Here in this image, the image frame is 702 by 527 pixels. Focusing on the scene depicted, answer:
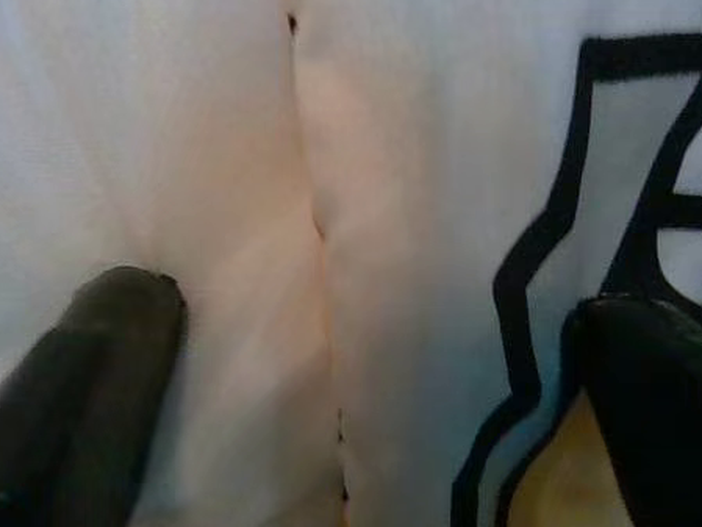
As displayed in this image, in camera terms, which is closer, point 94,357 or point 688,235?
point 94,357

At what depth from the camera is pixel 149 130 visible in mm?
92

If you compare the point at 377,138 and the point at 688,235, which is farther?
the point at 688,235

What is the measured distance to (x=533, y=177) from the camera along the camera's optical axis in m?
0.09

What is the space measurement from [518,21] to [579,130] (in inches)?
0.71

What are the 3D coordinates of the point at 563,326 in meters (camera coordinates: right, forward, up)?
(0.032, 0.098, -0.010)

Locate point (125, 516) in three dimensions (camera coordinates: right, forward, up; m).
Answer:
(-0.028, 0.078, -0.031)

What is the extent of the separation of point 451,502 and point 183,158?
0.07 metres

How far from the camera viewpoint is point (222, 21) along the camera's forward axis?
3.52 inches

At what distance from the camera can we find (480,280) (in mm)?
88

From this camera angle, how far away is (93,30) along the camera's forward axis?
0.09m

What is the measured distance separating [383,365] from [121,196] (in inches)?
1.82

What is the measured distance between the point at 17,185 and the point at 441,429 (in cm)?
7.2

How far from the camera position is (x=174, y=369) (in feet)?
0.32

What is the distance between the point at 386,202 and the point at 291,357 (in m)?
0.03

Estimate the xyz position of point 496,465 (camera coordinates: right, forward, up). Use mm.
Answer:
(22, 99, -31)

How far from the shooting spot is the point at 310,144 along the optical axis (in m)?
0.09

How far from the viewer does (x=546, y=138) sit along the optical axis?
0.09m

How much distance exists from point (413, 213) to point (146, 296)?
3.9cm

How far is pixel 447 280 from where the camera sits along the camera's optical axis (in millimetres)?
87
